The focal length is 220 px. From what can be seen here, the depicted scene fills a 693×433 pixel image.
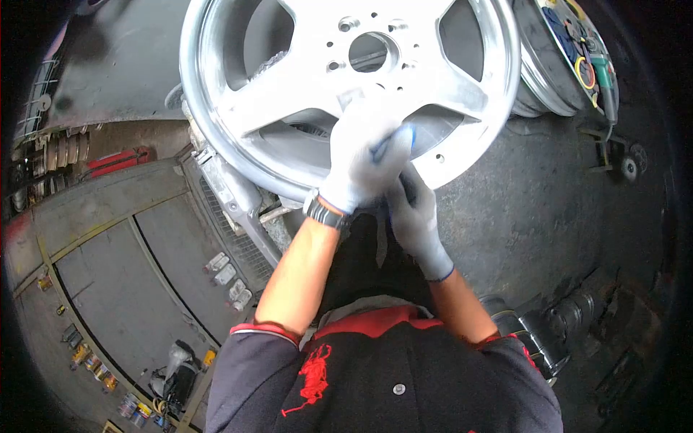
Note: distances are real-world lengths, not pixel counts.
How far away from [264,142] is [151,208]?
1.15 metres

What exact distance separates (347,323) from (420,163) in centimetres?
31.8

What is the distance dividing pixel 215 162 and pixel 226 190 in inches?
2.74

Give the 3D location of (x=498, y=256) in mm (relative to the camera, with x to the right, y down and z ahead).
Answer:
(1072, 241, 1214)

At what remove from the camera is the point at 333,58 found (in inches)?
10.37

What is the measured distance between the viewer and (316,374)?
20.0 centimetres

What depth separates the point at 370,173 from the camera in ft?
0.76

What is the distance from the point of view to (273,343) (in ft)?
0.80

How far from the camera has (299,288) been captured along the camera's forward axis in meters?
0.29

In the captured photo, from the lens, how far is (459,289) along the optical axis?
0.29 m

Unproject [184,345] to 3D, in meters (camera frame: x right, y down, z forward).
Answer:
(-0.800, 0.637, 0.783)

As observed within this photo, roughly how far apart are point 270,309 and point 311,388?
0.14 meters

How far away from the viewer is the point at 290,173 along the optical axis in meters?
0.36

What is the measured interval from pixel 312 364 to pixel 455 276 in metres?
0.24

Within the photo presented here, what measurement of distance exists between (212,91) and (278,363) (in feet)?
1.21

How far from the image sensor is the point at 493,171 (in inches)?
41.27

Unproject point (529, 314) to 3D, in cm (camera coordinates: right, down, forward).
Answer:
(168.6, 83.4, 130.5)

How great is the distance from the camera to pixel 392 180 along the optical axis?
9.28 inches
